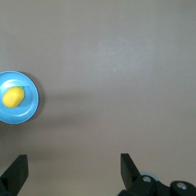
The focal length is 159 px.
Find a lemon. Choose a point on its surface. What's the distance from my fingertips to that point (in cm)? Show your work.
Where the fingertips would meet: pixel (74, 156), depth: about 16.4 cm
Lemon: pixel (13, 96), depth: about 53.0 cm
Ahead = object depth - fingertip depth = 53.0 - 16.4 = 36.6 cm
Right of the fingertips: about -23.0 cm
Down from the fingertips: about -6.7 cm
Straight-line distance = sqrt(ahead^2 + right^2 + down^2) = sqrt(36.6^2 + (-23.0)^2 + (-6.7)^2) = 43.7 cm
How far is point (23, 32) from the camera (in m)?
0.564
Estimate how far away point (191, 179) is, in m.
0.611
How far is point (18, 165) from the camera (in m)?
0.128
